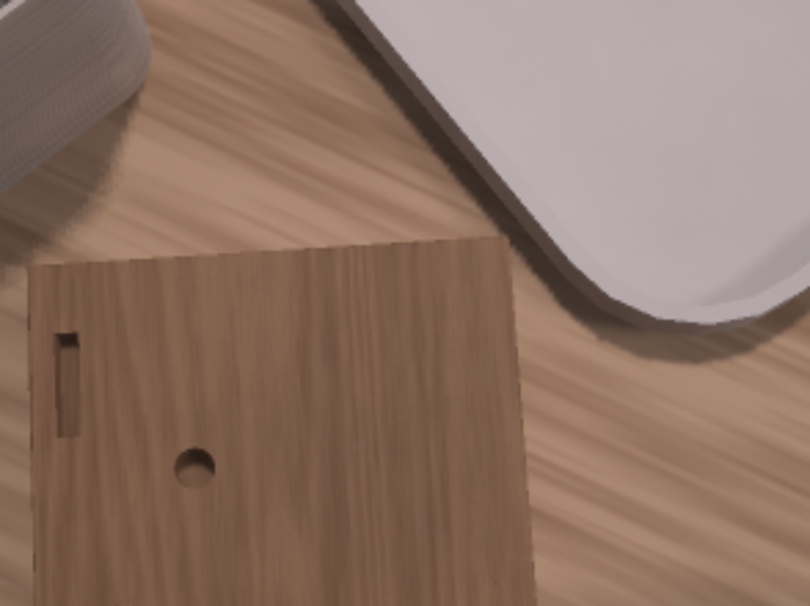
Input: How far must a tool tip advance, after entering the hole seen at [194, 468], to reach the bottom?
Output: ~6 mm
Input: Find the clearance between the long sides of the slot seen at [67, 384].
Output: ~5 mm
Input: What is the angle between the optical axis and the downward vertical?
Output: ~13 degrees
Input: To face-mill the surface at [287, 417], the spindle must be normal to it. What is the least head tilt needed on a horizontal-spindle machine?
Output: ~90 degrees
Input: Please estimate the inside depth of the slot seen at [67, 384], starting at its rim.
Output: ~4 mm
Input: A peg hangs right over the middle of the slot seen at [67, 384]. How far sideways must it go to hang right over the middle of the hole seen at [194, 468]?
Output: ~31 mm
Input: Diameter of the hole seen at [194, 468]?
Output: ~8 mm
